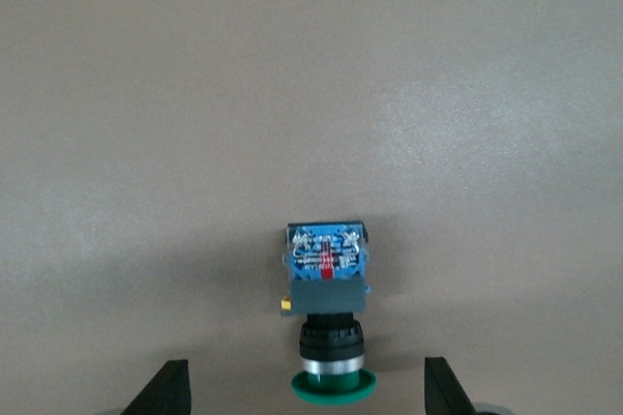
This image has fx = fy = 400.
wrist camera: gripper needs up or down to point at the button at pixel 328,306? The gripper, to aim squarely at the button at pixel 328,306, must move in the image up.
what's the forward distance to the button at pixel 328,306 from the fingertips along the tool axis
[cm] The along-axis distance from the fingertips to the button at pixel 328,306 works out to 0.9 cm.
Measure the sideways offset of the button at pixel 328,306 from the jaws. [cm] The side-to-side move that centers the gripper on the button at pixel 328,306 is 0.9 cm to the right.
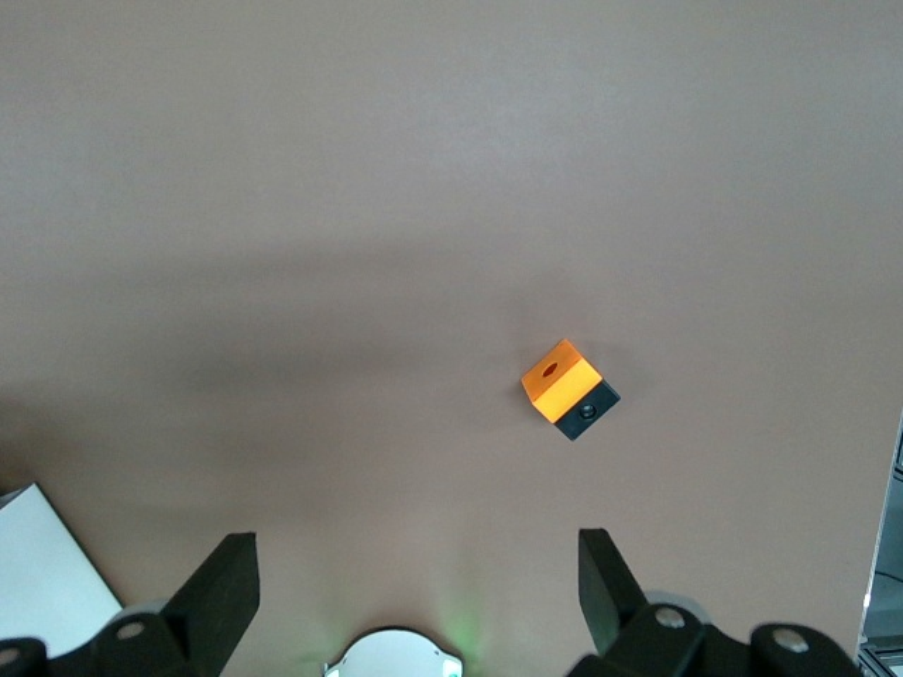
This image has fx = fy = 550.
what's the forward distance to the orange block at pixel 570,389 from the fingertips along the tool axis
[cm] The along-axis distance from the fingertips to the orange block at pixel 570,389 works out to 40.2 cm.
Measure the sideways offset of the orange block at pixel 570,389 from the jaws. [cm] The side-to-side move that centers the gripper on the orange block at pixel 570,389 is 13.5 cm to the right.
